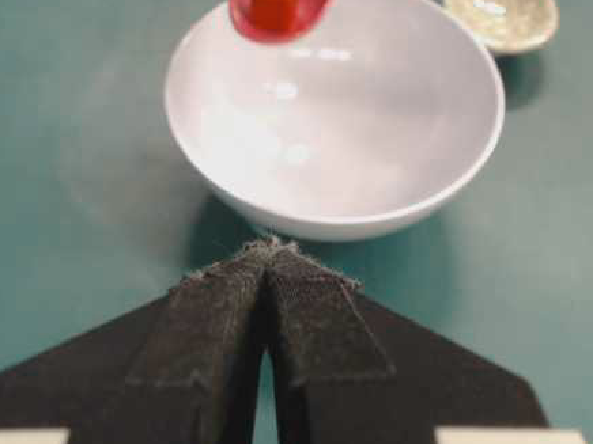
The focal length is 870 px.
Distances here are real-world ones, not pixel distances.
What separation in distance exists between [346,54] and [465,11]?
0.076 meters

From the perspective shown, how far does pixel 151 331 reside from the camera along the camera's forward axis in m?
0.099

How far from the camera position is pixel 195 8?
42.5cm

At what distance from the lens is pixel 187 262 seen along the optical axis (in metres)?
0.339

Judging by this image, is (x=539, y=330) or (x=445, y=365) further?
(x=539, y=330)

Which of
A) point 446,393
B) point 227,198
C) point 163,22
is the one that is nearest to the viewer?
point 446,393

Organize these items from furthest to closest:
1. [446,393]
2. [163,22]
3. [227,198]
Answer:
[163,22]
[227,198]
[446,393]

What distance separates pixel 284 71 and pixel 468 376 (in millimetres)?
302

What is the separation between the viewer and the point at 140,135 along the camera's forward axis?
37.6cm

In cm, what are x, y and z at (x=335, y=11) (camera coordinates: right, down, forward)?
(1.7, -9.0, 37.4)

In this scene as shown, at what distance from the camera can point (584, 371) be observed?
318 mm

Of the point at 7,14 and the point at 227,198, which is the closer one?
the point at 227,198

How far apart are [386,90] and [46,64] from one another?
158 millimetres

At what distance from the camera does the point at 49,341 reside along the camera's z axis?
316mm

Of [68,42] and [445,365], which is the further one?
[68,42]

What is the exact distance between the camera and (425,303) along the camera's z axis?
1.090 ft

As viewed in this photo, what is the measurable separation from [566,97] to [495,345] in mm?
136

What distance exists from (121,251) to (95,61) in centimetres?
10.9

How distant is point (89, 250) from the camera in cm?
34.1

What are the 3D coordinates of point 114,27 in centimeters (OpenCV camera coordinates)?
(-8.7, -9.4, 41.6)

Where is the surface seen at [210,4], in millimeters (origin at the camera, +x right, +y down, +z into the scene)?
(-43, -107, 427)

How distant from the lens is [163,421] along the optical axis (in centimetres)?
7.9

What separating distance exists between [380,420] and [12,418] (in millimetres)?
34
